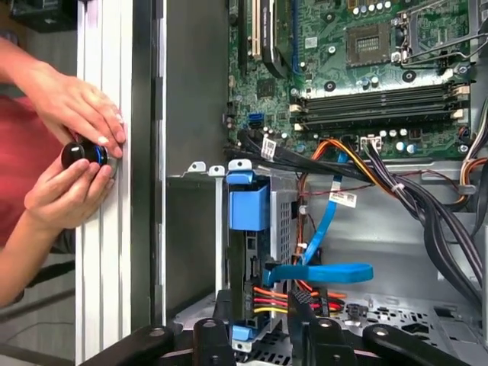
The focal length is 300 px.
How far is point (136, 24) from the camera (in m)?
0.224
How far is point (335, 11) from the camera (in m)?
0.321
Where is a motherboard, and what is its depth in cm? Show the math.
Location: (356, 72)
Endpoints: (229, 80), (470, 80)
Apparent size = 470 - 229 = 241 px
True size ≈ 24.2 cm
Distance from the camera = focal length * true size / apparent size = 300 * 24.2 / 241 = 30.1 cm
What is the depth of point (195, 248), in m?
0.294
